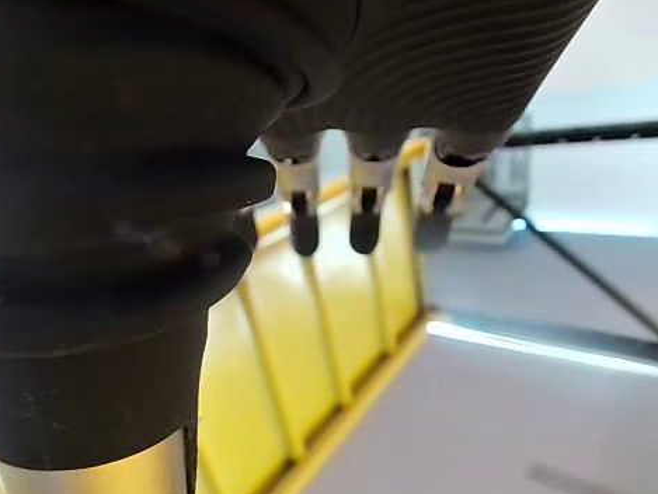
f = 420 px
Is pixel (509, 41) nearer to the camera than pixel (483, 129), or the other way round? Weighing pixel (483, 129) against pixel (509, 41) for camera distance, the nearer is pixel (509, 41).
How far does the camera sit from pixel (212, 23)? The image puts pixel (212, 23) at a depth of 5.0 centimeters.
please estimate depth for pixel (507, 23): Pixel (507, 23) has a depth from the camera of 7.0 centimeters.
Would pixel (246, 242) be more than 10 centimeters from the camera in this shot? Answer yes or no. No
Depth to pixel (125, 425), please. Pixel (125, 425) lies at roughly 6.3 centimeters from the camera.
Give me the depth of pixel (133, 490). In this image, the depth of pixel (133, 490) is roughly 6.8 centimeters.
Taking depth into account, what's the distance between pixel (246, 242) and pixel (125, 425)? The real-world distance between pixel (246, 242) and pixel (125, 425) is approximately 3.7 centimeters.
